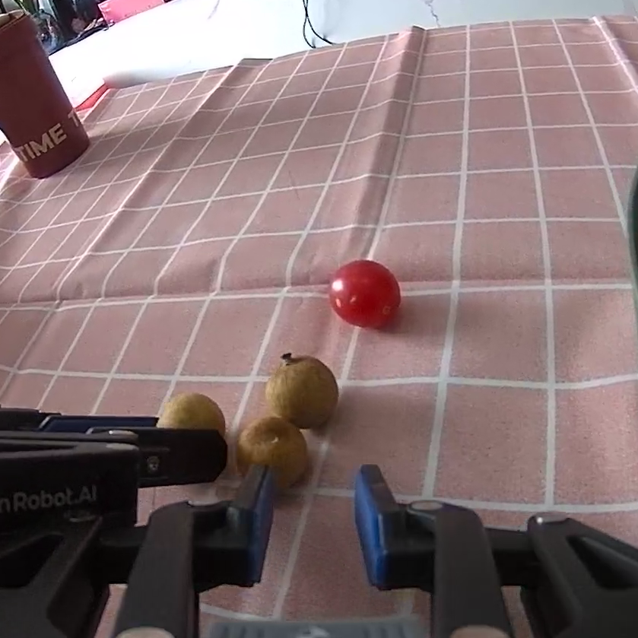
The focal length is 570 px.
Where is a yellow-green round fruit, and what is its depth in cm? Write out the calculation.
Location: (193, 412)
Edge pixels: (163, 408), (224, 415)
Size in pixels = √((224 - 163)² + (415 - 408)²) = 61 px
Physical size ≈ 2.1 cm
Distance = focal length · physical size / size in pixels = 570 · 2.1 / 61 = 19.6 cm
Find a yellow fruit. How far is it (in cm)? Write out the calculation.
Location: (303, 392)
Edge pixels: (273, 374), (334, 407)
Size in pixels = √((334 - 273)² + (407 - 374)²) = 69 px
Physical size ≈ 2.3 cm
Distance = focal length · physical size / size in pixels = 570 · 2.3 / 69 = 19.0 cm
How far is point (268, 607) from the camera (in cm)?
16.0
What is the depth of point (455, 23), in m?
1.379
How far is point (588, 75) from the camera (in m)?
0.322
